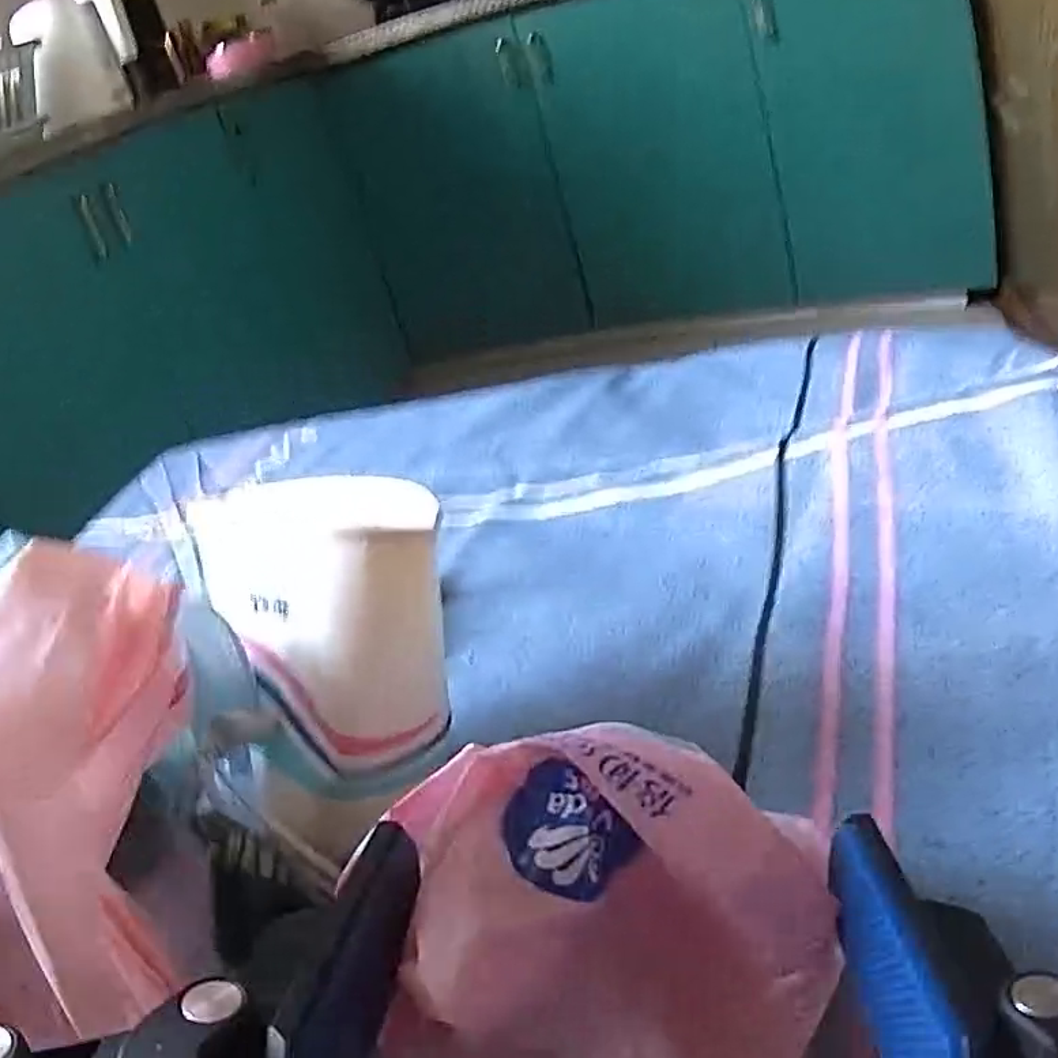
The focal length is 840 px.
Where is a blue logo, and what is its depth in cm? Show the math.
Position in the image: (567, 832)
Edge pixels: (517, 790), (609, 882)
Size in the image = sqrt((609 - 517)^2 + (882 - 790)^2) = 130 px
Actual size ≈ 1.6 cm
Distance from the camera = focal length * actual size / size in the image = 840 * 1.6 / 130 = 10.3 cm
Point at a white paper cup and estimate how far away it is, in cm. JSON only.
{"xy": [358, 627], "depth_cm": 16.9}
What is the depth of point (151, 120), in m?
0.930
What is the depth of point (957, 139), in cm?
132.3
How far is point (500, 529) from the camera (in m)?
0.317
